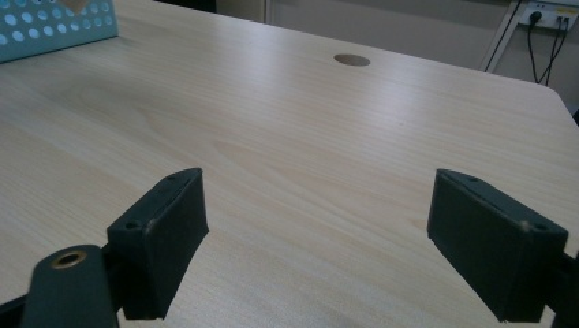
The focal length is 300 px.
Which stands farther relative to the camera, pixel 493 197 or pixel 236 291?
pixel 236 291

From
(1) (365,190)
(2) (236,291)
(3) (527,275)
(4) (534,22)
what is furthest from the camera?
(4) (534,22)

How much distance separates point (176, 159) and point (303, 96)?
14.7 centimetres

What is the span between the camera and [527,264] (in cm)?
6.4

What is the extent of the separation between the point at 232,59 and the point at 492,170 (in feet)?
0.968

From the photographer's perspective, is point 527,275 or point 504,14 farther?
point 504,14

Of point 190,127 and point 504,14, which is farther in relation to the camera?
point 504,14

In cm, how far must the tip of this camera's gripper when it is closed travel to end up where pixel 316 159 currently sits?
10.3

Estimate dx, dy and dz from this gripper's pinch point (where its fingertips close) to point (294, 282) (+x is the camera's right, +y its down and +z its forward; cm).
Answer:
(-0.6, 4.8, 2.5)

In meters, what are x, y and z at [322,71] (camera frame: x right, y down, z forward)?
(0.041, -0.111, 0.358)

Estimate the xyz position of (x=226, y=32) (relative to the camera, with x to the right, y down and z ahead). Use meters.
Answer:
(-0.098, -0.204, 0.457)

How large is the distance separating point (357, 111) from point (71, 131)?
0.770 ft

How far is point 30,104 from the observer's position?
243 millimetres

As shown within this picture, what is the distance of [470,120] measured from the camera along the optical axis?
0.931ft

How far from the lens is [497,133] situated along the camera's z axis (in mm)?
270

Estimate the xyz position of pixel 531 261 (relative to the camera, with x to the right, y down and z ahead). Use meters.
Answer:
(0.052, 0.021, 0.064)

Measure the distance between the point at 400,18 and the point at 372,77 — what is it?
1291 millimetres

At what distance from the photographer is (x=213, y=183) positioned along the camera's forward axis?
0.610ft

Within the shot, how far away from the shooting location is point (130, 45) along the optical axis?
374 mm

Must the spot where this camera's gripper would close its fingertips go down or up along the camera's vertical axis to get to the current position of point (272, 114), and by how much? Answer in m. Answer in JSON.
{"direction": "up", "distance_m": 0.051}

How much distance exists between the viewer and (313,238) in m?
0.158

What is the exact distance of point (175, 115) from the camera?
0.811 ft

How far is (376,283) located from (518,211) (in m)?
0.084

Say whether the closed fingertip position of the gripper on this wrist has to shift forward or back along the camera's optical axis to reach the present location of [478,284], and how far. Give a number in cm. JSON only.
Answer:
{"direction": "back", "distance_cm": 3.5}

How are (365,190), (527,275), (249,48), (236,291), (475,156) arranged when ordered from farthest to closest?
(249,48) > (475,156) > (365,190) > (236,291) > (527,275)

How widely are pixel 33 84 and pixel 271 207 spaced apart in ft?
0.871

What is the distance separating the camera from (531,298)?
0.220ft
